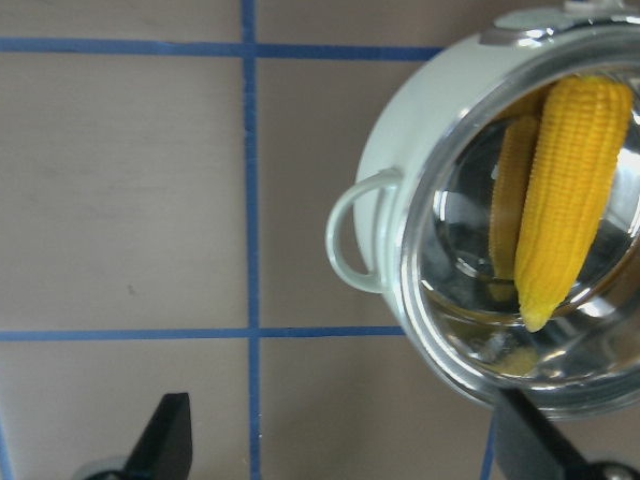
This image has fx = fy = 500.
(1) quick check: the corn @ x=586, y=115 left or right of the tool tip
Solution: right
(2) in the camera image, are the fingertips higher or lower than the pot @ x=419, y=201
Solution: Lower.
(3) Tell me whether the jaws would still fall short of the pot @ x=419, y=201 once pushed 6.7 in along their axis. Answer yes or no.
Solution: No.
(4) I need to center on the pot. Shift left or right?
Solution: right
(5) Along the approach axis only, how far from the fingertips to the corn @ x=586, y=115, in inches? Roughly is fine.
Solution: 5
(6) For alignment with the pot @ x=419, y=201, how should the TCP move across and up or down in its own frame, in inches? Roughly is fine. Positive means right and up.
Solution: (2, 2)
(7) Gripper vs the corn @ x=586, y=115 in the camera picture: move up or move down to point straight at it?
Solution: up
